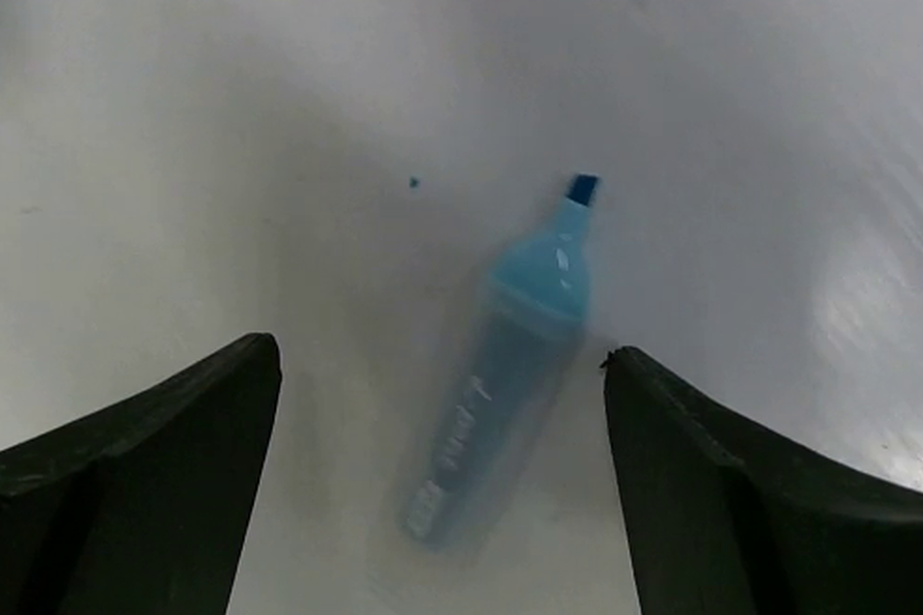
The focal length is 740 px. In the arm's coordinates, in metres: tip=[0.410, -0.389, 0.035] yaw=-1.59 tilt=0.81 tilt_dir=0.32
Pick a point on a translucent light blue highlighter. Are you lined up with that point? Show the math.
Translucent light blue highlighter: at (537, 288)
Going straight down, the gripper lands at: (463, 344)
Gap right in the picture: about 0.017 m
Gap up in the picture: about 0.014 m
Picture right, in the arm's axes = (cos(yaw), sin(yaw)) = (cos(-1.59), sin(-1.59)) = (-0.019, -1.000)
Picture up, in the arm's axes = (-sin(yaw), cos(yaw)) = (1.000, -0.019)
Move = gap right * picture right + gap up * picture up = 0.017 * (-0.019, -1.000) + 0.014 * (1.000, -0.019) = (0.014, -0.017) m
Goal = tip + move = (0.410, -0.389) + (0.014, -0.017) = (0.424, -0.406) m
Length of the move = sqrt(0.014^2 + (-0.017)^2) = 0.022 m
Lined up (within 0.02 m)? 0.022 >= 0.02, so no
